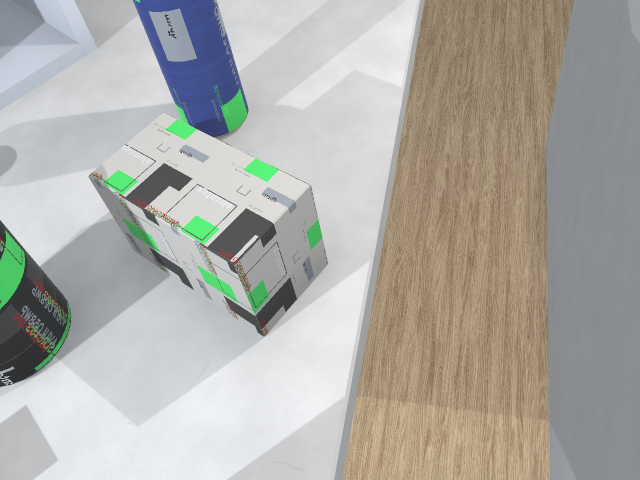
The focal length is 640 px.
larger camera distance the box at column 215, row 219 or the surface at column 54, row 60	The surface at column 54, row 60.
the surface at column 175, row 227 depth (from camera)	347 mm.
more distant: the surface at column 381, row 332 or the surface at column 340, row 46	The surface at column 381, row 332.
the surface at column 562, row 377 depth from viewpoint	1118 mm.
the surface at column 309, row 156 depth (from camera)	475 mm.
